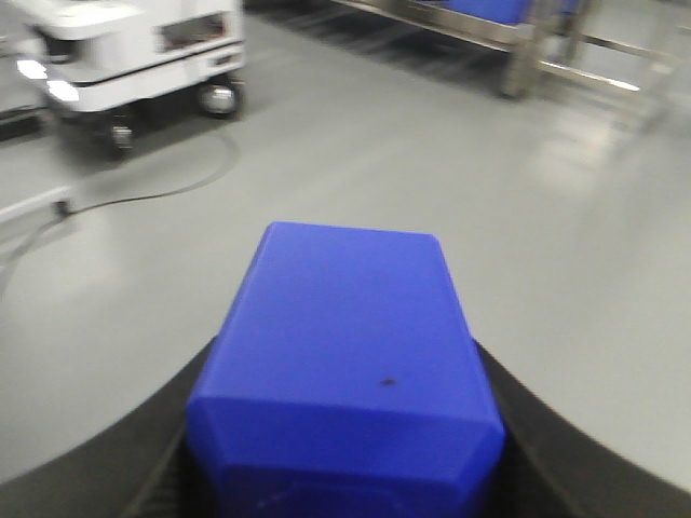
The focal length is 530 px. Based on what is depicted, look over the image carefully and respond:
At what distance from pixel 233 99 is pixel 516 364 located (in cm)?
156.1

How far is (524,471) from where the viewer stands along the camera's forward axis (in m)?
0.08

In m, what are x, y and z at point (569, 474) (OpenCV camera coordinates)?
(0.031, 0.032, 0.074)

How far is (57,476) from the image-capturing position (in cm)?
7.8

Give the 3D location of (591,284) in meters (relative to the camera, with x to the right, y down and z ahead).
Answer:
(0.744, 0.129, 1.620)

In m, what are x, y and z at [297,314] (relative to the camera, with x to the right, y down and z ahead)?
(-0.009, 0.014, 0.103)

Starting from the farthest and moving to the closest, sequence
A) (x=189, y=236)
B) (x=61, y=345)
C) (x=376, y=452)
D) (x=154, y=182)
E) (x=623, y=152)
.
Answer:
(x=623, y=152)
(x=154, y=182)
(x=189, y=236)
(x=61, y=345)
(x=376, y=452)

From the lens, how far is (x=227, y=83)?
2.24 metres

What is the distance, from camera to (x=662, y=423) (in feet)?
4.10

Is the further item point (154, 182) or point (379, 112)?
point (379, 112)

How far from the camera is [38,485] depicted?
79 mm

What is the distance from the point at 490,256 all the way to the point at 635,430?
63.5 cm

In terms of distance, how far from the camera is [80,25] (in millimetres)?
1676

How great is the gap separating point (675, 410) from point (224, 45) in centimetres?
190.8

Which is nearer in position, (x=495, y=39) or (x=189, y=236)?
(x=189, y=236)

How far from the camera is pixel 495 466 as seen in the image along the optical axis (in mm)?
85

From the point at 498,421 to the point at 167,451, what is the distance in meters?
0.05

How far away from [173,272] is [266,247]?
1.52 m

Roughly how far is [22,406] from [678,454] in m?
1.47

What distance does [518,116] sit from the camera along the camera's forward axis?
2505 millimetres

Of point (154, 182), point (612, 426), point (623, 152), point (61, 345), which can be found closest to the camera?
point (612, 426)

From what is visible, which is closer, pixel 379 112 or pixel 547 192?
pixel 547 192

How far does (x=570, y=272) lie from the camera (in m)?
1.66
